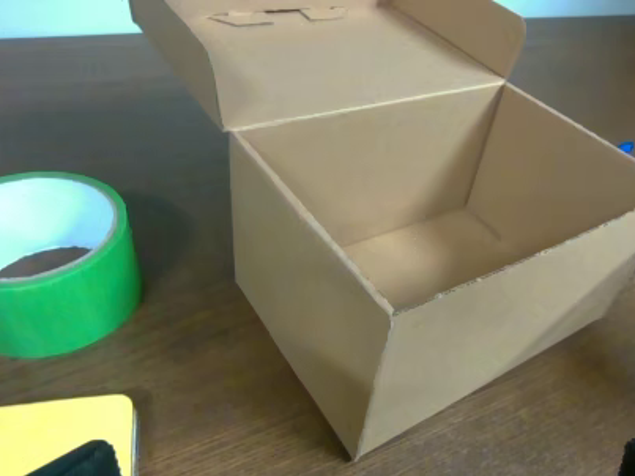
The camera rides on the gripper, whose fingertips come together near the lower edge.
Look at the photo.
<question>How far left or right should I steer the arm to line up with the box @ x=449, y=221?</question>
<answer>Right by 5.4 cm</answer>
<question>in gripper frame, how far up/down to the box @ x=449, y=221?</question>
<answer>Down by 5.2 cm</answer>
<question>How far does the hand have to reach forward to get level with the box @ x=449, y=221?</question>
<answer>28.7 cm</answer>
